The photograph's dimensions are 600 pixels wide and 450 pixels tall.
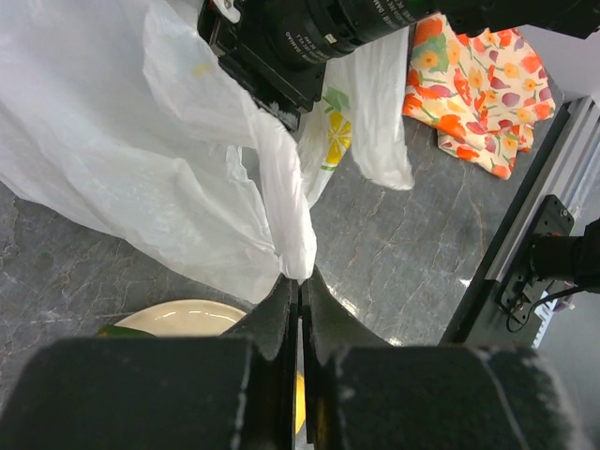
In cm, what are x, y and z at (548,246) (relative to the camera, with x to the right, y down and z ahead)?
(33.7, 2.8, 50.4)

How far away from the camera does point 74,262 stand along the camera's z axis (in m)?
0.308

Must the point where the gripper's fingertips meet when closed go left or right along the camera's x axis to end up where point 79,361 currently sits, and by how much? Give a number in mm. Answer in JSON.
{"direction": "left", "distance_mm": 19}

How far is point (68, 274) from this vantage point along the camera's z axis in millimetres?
306

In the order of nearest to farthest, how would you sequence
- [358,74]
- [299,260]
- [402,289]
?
1. [299,260]
2. [358,74]
3. [402,289]

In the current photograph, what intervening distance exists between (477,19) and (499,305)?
44.5cm

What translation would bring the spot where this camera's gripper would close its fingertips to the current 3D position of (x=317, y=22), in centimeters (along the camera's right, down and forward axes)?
(0.8, -13.4, 5.6)

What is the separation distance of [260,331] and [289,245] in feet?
0.153

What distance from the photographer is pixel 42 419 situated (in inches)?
1.18

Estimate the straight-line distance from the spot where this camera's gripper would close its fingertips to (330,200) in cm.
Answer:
26.5

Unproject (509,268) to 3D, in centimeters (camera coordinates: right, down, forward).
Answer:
(28.9, 6.0, 51.6)

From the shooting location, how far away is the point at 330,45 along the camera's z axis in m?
0.215

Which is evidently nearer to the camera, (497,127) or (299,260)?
(299,260)

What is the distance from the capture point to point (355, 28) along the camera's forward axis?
19.9 cm

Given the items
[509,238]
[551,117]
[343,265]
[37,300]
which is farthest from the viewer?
[551,117]

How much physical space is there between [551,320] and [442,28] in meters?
0.451

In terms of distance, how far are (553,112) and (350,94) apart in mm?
426

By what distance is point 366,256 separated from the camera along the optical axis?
42.5 cm

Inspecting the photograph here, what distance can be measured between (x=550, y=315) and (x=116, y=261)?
0.597 meters

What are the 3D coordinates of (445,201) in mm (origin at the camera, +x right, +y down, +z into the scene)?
(183, -33, 478)

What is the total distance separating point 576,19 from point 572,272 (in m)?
0.423

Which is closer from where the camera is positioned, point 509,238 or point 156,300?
point 156,300

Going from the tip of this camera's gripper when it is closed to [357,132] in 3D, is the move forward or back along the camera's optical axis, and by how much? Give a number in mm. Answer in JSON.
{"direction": "forward", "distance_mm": 114}

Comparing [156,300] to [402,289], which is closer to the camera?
[156,300]

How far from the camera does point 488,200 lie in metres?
0.512

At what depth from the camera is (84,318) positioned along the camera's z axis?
30.9 cm

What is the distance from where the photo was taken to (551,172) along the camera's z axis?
0.567 meters
